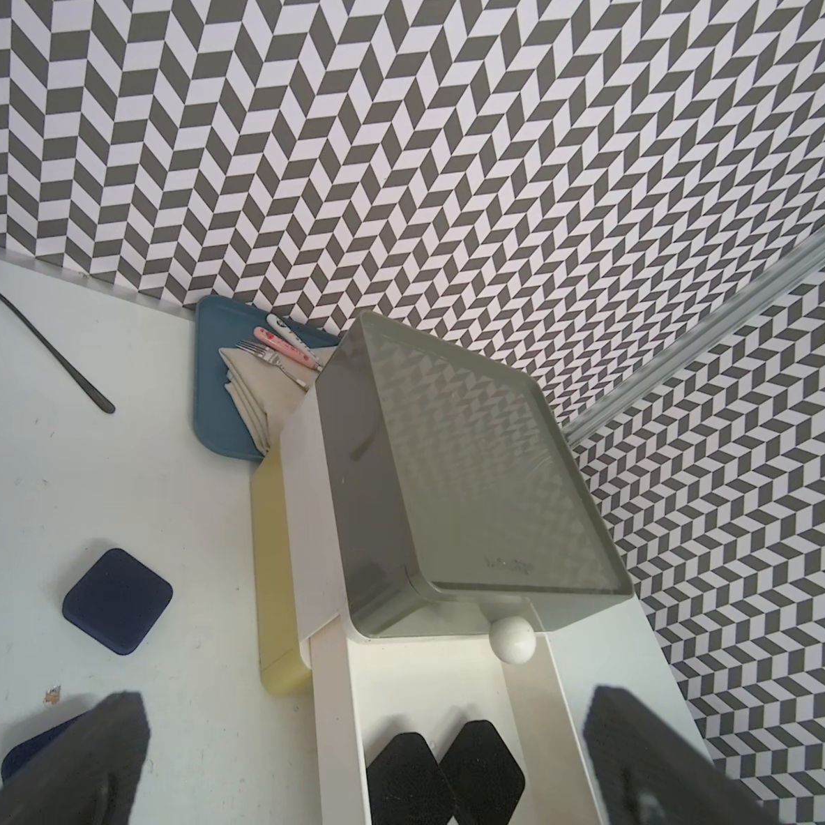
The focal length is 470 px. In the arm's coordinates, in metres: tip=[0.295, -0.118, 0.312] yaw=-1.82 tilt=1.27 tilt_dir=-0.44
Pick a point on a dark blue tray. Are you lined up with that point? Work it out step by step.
Dark blue tray: pixel (222, 393)
Where the gripper would land if lowered vertically: below the picture
Error right in the picture ≈ 0.011 m
Error up in the picture ≈ 0.347 m
Picture right, in the arm's axes = (cos(yaw), sin(yaw)) = (cos(-1.82), sin(-1.82)) = (-0.247, -0.969)
Picture up, in the arm's axes = (-sin(yaw), cos(yaw)) = (0.969, -0.247)
Move = error right × picture right + error up × picture up = 0.011 × (-0.247, -0.969) + 0.347 × (0.969, -0.247) = (0.334, -0.096) m
New position = tip + move = (0.295, -0.118) + (0.334, -0.096) = (0.629, -0.214) m
Distance to move = √(0.334² + (-0.096)²) = 0.348 m
Lined up (within 0.02 m)? 0.348 ≥ 0.02, so no
